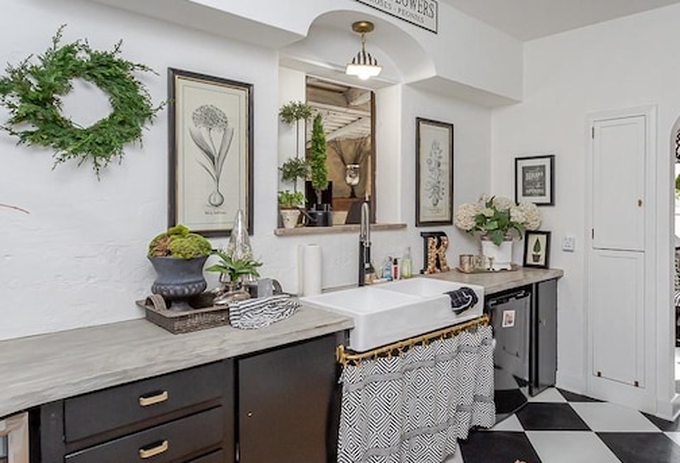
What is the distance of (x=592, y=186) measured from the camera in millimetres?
3300

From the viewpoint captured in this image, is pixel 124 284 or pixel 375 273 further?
pixel 375 273

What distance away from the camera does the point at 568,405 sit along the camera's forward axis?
318cm

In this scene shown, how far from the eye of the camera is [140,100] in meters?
2.05

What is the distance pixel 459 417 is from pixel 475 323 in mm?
511

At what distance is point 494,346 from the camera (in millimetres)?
2750

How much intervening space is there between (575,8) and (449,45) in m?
0.86

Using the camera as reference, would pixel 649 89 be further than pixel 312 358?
Yes

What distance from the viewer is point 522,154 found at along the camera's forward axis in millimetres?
3712

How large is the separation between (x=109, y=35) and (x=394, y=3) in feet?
4.95

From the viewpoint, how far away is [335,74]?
2.98 m

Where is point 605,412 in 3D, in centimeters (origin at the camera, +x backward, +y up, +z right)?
(-306, -120, 176)

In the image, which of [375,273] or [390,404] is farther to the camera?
[375,273]

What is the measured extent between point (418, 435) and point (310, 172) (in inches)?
61.3

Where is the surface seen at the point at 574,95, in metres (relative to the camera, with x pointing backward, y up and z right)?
(-3.42, 0.99, 1.71)

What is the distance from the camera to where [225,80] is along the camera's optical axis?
2316 mm

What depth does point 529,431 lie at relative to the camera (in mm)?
2814

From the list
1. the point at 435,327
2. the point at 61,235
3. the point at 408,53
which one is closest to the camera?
the point at 61,235

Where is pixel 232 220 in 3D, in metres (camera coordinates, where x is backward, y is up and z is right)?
(-2.37, 0.05, -0.52)

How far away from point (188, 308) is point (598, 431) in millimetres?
2495

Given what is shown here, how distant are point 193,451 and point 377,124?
2.35 meters

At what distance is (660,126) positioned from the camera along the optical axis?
300 centimetres

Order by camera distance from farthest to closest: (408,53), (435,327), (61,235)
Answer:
(408,53) > (435,327) > (61,235)
